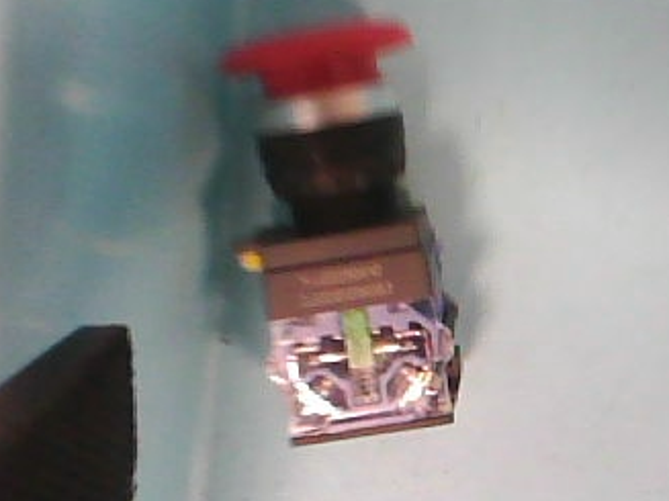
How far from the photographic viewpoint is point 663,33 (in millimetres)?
217

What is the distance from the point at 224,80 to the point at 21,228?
82mm

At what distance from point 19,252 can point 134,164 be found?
3.8cm

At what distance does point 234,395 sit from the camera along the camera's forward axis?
238mm

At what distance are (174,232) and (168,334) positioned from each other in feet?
0.068

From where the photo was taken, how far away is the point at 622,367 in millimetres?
228

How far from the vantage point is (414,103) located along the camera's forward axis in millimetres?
225

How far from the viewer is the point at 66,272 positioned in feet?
0.542

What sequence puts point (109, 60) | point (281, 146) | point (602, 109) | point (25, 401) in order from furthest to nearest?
1. point (602, 109)
2. point (281, 146)
3. point (109, 60)
4. point (25, 401)

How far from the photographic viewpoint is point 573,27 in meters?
0.219

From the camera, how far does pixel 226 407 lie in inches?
9.40

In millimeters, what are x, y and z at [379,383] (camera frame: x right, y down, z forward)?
(9, 25, 193)

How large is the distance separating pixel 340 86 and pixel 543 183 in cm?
6.2

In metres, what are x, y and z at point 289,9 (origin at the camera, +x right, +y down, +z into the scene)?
(-0.010, -0.055, 0.225)

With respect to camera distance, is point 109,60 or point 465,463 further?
point 465,463

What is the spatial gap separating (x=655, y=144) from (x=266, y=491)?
120 millimetres

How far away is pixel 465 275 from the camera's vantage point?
0.752ft

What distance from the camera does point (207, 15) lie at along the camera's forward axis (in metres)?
0.210

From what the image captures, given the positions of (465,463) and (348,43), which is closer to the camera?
(348,43)

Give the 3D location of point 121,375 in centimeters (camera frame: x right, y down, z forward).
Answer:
(-2.3, 1.4, 11.6)

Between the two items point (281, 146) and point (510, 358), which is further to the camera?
point (510, 358)

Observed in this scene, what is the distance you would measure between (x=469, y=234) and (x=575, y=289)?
0.091 feet

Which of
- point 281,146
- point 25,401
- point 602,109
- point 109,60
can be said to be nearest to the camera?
point 25,401
